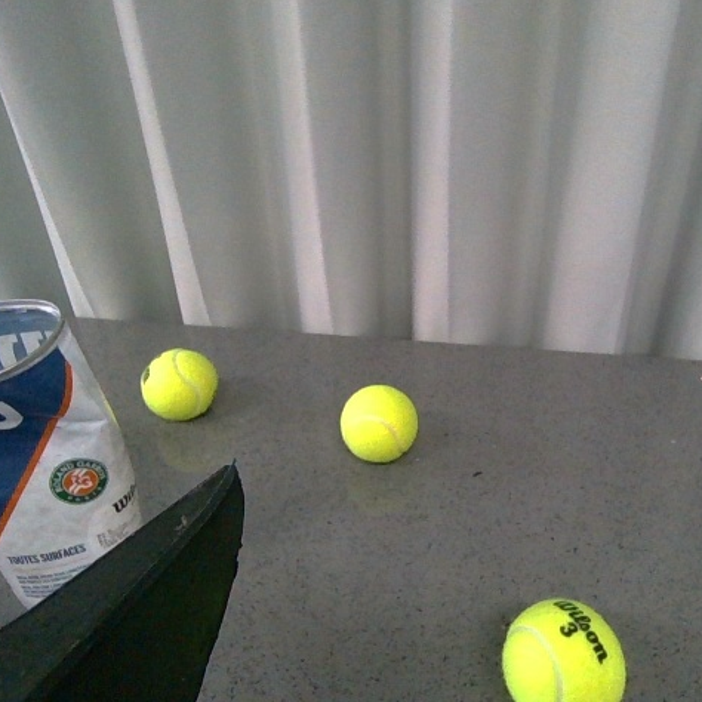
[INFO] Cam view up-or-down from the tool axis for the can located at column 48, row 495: down
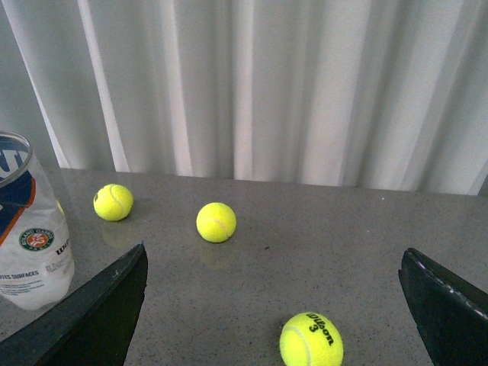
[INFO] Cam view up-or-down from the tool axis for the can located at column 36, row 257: down
